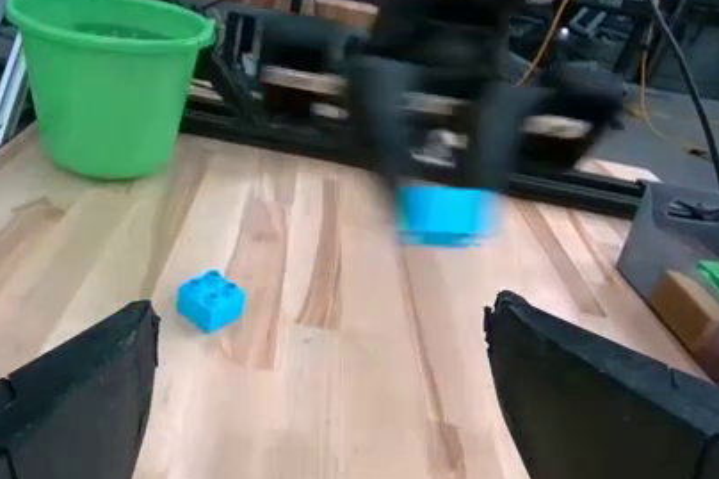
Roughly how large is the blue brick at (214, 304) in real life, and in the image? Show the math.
Actual size ~ 3.6 cm
Opposite edges: (191, 281), (231, 321)
Apparent size = sqrt((231 - 191)**2 + (321 - 281)**2) = 57 px
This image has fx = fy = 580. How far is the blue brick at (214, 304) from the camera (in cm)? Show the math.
Distance from the camera = focal length * actual size / apparent size = 580 * 3.6 / 57 = 36.6 cm
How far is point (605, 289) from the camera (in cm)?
50.0
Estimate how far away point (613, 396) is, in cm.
7.2
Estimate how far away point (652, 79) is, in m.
4.681
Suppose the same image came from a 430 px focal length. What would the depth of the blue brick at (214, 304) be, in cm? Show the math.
Distance from the camera = focal length * actual size / apparent size = 430 * 3.6 / 57 = 27.2 cm
